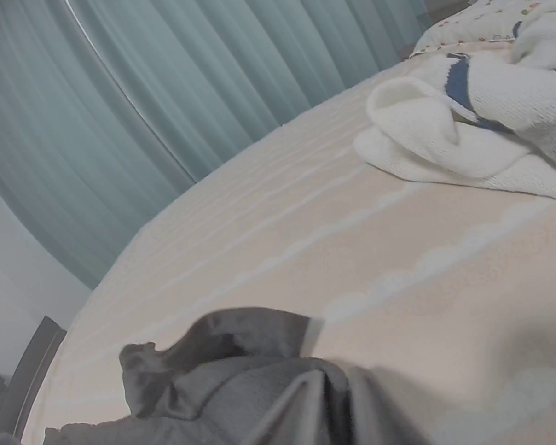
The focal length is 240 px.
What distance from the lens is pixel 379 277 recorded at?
12.2 centimetres

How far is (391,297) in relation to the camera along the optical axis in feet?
0.353

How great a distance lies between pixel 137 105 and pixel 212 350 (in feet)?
5.074

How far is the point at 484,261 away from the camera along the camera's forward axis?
0.284 ft

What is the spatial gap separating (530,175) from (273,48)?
51.77 inches

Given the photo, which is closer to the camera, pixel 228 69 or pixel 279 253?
pixel 279 253

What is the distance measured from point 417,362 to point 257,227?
0.222m

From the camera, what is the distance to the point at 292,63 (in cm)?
111.6

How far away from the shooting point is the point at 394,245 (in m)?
0.133

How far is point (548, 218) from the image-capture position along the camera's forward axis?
74 mm

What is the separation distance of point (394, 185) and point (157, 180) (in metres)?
1.572

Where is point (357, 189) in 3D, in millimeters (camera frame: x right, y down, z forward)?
(72, -32, 211)

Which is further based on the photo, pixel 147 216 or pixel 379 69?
pixel 147 216

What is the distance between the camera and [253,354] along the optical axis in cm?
11.8

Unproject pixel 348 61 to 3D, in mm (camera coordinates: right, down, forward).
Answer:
(324, -847, 1085)

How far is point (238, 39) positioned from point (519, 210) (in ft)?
4.525

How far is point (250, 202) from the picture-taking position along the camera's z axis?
0.372 m

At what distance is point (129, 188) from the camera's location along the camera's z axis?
1.510 meters

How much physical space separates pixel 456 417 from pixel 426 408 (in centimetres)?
1.2

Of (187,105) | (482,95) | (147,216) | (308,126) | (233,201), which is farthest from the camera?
(147,216)

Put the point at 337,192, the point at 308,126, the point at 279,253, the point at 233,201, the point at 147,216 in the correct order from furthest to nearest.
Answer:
1. the point at 147,216
2. the point at 308,126
3. the point at 233,201
4. the point at 337,192
5. the point at 279,253

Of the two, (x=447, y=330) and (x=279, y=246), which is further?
(x=279, y=246)

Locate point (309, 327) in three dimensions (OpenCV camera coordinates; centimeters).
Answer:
(1.7, 5.9, 12.6)
